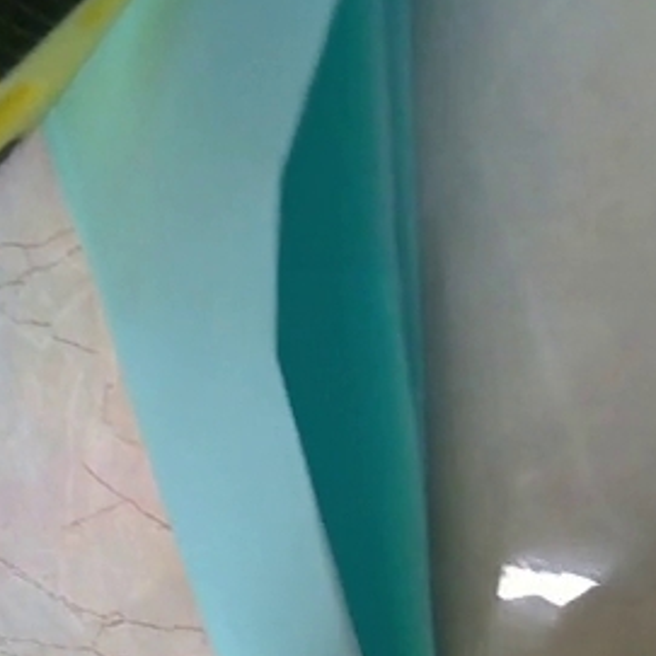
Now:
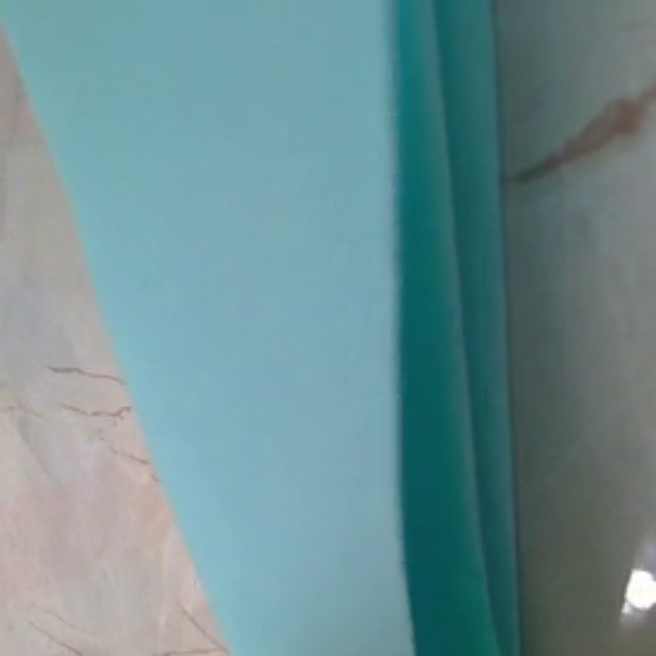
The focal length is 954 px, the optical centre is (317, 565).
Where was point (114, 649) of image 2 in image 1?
[25, 536]
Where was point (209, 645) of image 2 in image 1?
[114, 500]
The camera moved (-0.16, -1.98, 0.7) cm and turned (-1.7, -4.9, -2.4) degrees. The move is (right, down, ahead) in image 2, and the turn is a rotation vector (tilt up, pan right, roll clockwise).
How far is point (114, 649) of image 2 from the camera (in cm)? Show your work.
Same point in image 1: (25, 536)
Lens distortion: small
Without the rotation = (25, 536) rotated by (1.7, 4.9, 2.4) degrees = (114, 498)
Parallax in y = 498 - 649 = -151 px
Pixels from centre = 498 - 565 = -67 px
Depth = (focal length * move down - pixels from centre * move ahead) / parallax = (954 * (-1.98) - (-67) * 0.7) / (-151) = (-1888.92 - (-46.9)) / (-151) = -1842.02 / (-151) = 12.2 cm
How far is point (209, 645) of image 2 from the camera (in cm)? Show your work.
Same point in image 1: (114, 500)
Lens distortion: small
Without the rotation = (114, 500) rotated by (1.7, 4.9, 2.4) degrees = (201, 466)
Parallax in y = 466 - 645 = -179 px
Pixels from centre = 466 - 565 = -99 px
Depth = (focal length * move down - pixels from centre * move ahead) / parallax = (954 * (-1.98) - (-99) * 0.7) / (-179) = (-1888.92 - (-69.3)) / (-179) = -1819.62 / (-179) = 10.2 cm
